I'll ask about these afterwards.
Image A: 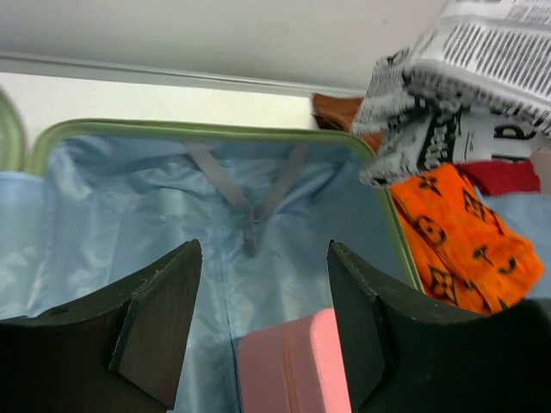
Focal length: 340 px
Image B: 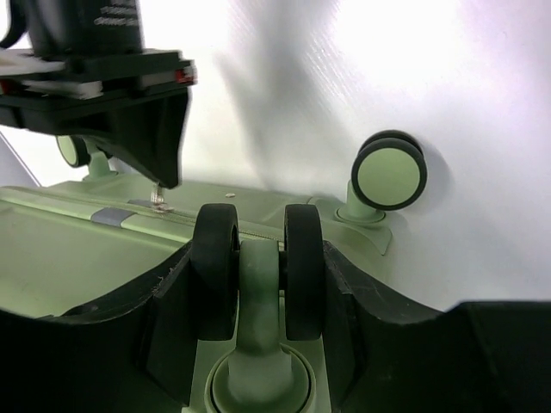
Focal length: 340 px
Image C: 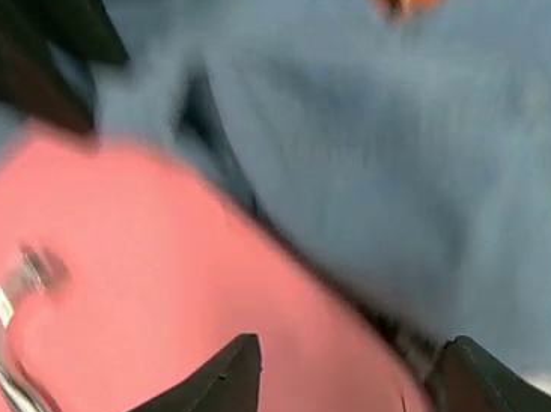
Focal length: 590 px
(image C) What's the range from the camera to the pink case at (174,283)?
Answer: 20.8 cm
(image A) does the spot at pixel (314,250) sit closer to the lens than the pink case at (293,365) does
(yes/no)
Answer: No
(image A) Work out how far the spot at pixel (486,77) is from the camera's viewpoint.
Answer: 24.0 cm
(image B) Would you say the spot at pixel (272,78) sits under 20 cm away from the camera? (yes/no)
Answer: No
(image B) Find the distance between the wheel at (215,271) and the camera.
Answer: 11.1 cm
